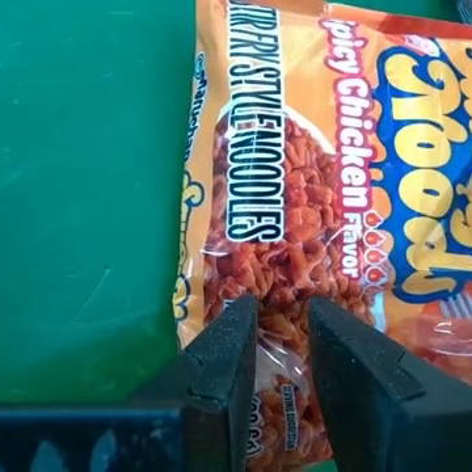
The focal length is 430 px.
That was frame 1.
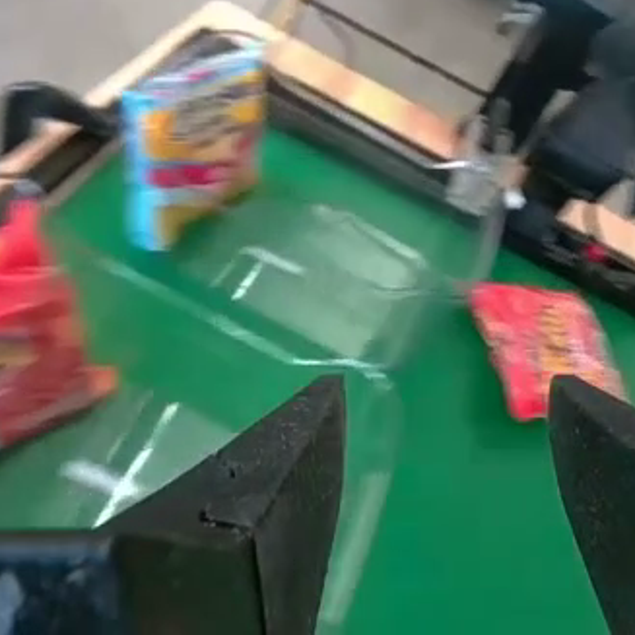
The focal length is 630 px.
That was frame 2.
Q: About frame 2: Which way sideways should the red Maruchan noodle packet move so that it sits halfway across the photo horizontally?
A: left
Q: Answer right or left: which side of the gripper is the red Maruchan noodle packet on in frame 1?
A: right
